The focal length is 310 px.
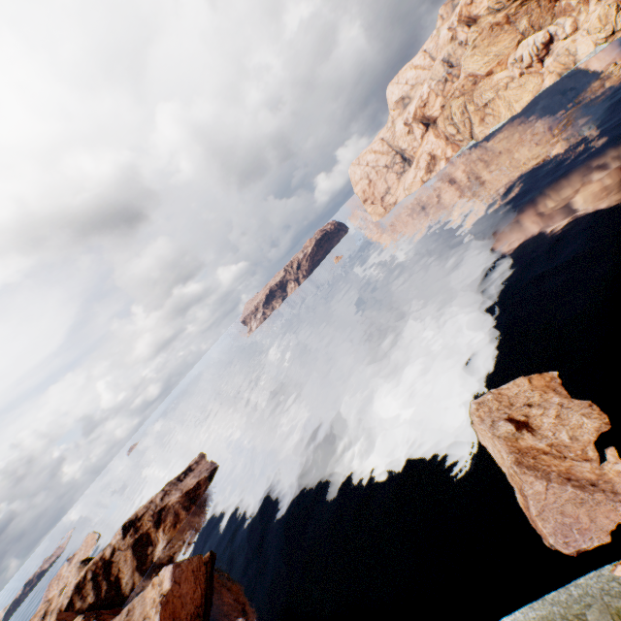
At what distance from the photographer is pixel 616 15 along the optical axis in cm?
7394

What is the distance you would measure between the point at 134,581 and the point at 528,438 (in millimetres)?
82224

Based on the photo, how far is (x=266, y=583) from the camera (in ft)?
122

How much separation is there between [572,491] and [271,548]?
36164 mm

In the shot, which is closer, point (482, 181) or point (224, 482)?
point (224, 482)

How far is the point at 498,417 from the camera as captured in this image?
2766 centimetres

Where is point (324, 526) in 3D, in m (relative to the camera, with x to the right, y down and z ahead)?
(1.66, 25.40, 36.53)

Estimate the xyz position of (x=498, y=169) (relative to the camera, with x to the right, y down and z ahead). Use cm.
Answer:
(4569, -3436, 7556)

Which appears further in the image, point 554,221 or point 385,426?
point 554,221

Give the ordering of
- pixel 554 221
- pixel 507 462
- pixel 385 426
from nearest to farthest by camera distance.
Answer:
pixel 507 462 → pixel 385 426 → pixel 554 221

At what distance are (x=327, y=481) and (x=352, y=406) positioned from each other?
12268 millimetres

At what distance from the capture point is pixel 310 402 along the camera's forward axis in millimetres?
63781

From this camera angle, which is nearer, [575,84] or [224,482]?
[224,482]

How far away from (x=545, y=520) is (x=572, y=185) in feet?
159

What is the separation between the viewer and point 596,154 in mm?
47906

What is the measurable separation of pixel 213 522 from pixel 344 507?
1415 inches

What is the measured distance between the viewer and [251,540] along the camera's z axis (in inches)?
1788

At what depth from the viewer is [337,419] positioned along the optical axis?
50938 millimetres

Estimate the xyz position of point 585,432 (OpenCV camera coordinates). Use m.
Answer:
(20.39, 9.03, 23.02)

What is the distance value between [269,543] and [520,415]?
36.0m

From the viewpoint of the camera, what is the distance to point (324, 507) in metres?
38.7

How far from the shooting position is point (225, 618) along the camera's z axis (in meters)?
38.3

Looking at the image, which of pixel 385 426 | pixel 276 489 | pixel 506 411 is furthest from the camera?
pixel 276 489
